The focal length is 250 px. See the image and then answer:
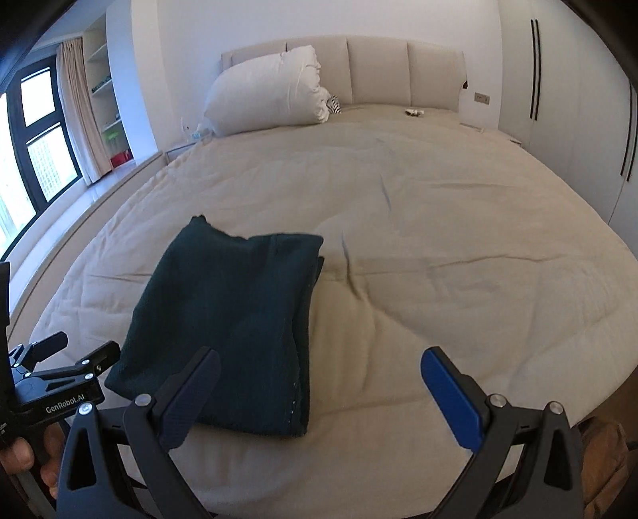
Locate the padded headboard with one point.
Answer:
(379,72)

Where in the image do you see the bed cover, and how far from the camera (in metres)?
(459, 240), 0.353 metres

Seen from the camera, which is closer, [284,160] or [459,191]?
[459,191]

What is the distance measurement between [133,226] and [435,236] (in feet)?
2.204

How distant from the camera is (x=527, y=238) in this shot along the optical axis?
34.1cm

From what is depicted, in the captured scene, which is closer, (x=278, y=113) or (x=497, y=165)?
(x=497, y=165)

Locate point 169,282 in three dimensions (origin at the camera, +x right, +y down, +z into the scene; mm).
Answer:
(-180, 8, 257)

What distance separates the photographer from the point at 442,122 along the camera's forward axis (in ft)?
3.625

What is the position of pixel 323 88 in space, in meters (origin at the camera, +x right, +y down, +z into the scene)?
(0.026, -1.094, 1.131)

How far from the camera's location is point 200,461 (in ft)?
0.524

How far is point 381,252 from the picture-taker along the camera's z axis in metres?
0.342

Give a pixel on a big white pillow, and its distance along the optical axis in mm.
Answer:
(267, 92), 937 mm

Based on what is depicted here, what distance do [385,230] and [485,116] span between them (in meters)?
2.678

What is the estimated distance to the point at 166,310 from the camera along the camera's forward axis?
23.8cm

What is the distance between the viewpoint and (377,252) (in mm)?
342

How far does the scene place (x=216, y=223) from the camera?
1.432 feet

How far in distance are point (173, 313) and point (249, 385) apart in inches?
4.85

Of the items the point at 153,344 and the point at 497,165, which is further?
the point at 497,165

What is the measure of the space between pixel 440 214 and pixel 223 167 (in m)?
0.640

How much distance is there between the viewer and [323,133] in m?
0.888
